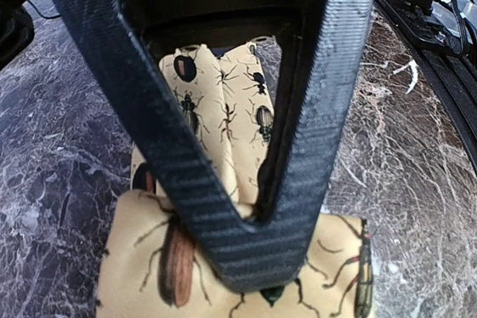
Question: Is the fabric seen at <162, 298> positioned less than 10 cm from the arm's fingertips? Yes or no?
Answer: Yes

